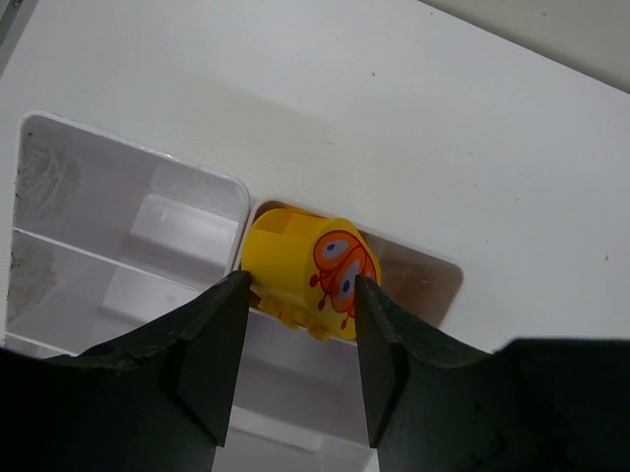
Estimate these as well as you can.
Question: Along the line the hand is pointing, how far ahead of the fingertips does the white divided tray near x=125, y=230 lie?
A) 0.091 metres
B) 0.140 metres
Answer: A

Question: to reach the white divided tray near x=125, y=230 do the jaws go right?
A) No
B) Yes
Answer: A

